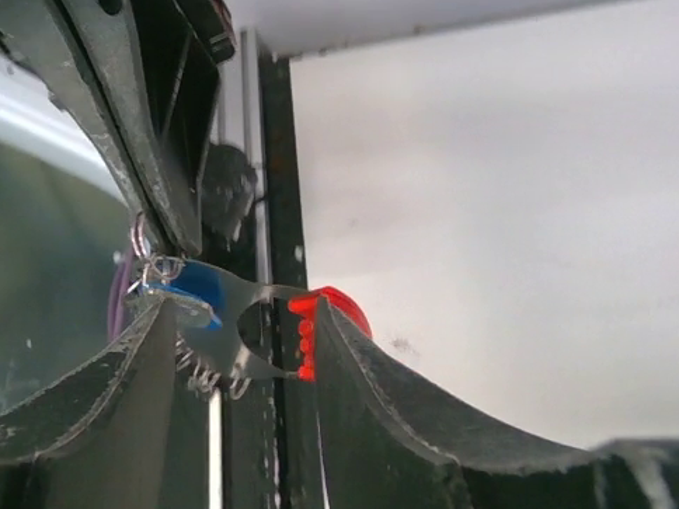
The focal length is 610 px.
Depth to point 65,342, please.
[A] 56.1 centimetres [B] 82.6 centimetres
A
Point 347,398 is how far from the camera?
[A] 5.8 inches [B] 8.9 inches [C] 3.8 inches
C
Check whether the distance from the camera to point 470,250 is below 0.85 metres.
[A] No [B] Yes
B
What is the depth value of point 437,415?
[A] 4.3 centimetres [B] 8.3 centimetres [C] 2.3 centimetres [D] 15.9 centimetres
B
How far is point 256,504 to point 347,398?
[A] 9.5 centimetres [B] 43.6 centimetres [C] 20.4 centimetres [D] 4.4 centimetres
B
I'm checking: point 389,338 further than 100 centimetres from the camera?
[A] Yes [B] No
B
